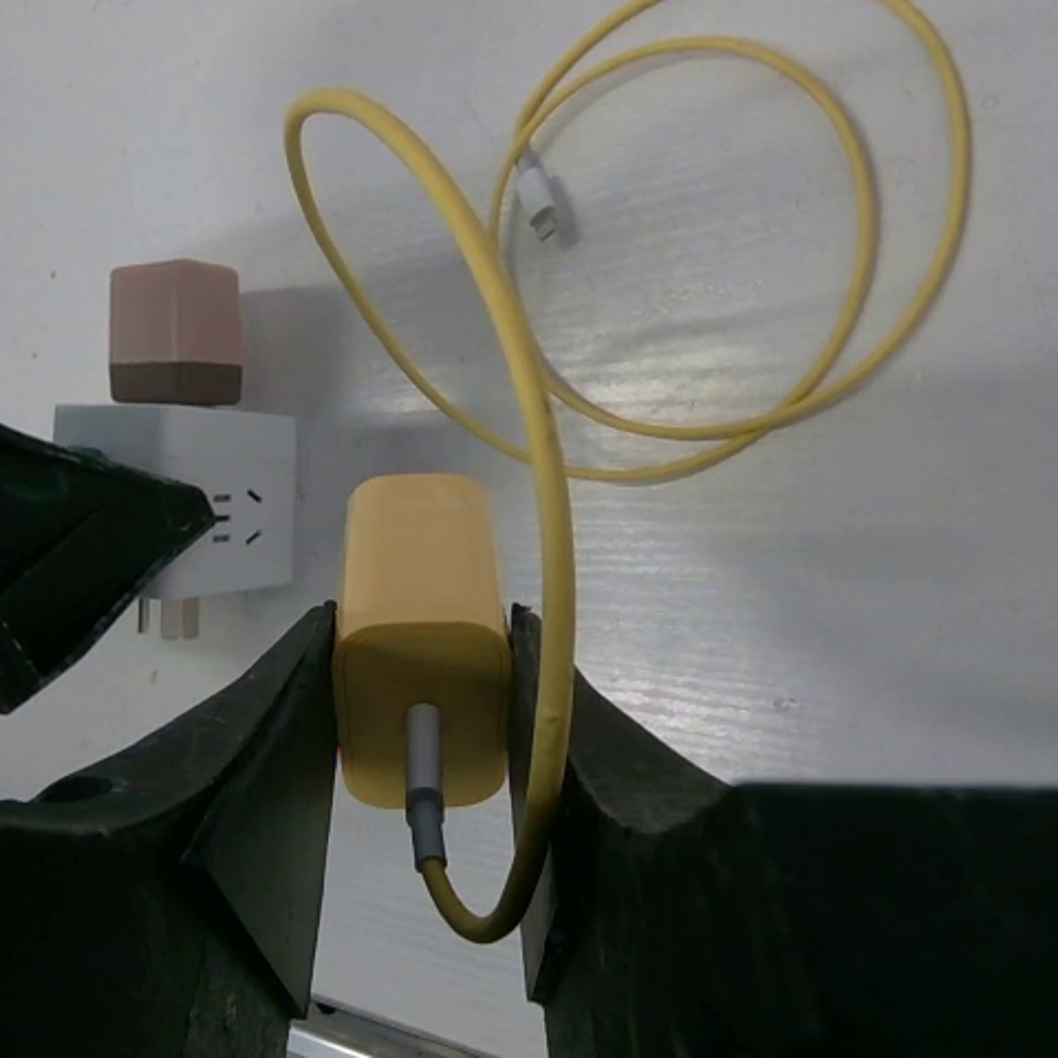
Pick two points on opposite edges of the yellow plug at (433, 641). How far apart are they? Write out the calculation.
True span ≈ 2.5 cm
Endpoints: (338, 641), (508, 641)
Apparent span = 508 − 338 = 170 px
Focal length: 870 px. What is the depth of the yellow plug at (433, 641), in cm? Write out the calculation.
Depth = focal length × true span ÷ apparent span = 870 × 2.5 ÷ 170 = 12.8 cm
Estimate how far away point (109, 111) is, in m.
0.356
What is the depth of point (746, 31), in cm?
22.1
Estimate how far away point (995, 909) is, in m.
0.031
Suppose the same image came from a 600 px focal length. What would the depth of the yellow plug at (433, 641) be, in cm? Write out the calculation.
Depth = focal length × true span ÷ apparent span = 600 × 2.5 ÷ 170 = 8.8 cm
